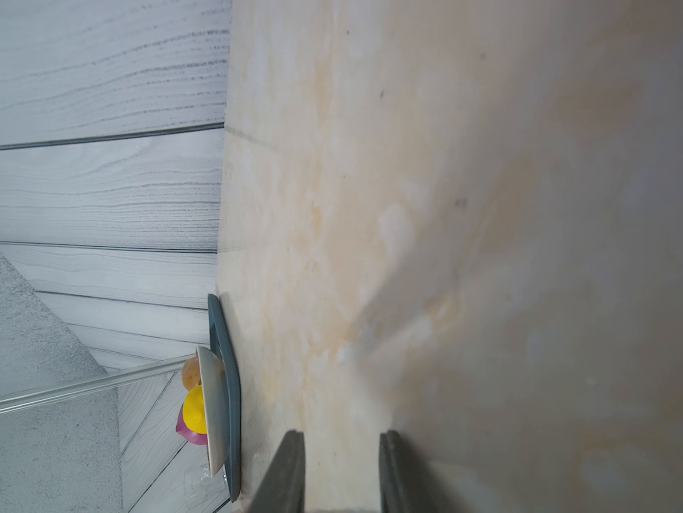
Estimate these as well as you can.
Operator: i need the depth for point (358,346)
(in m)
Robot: 0.104 m
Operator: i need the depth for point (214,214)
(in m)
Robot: 0.430 m
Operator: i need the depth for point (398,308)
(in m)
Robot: 0.083 m
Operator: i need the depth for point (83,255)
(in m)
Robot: 0.434 m
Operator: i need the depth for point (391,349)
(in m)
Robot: 0.086 m
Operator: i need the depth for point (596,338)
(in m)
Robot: 0.042 m
